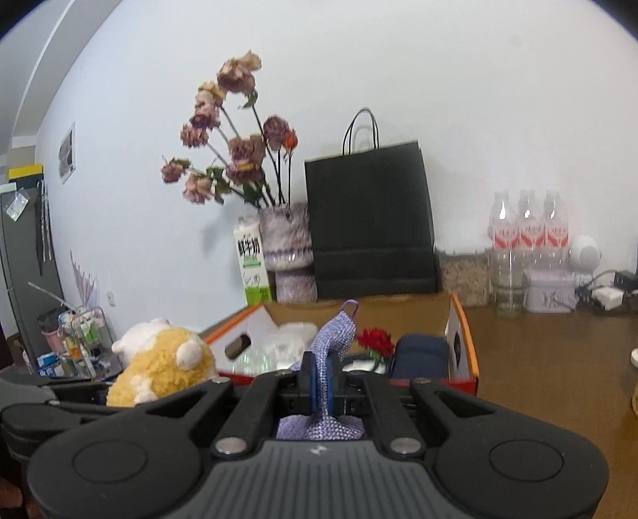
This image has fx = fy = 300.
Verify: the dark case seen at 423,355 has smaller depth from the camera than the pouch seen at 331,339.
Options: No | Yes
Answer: No
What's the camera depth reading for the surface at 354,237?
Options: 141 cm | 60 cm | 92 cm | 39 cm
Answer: 60 cm
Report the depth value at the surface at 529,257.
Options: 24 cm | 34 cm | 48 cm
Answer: 48 cm
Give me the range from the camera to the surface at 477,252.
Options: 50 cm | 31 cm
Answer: 50 cm
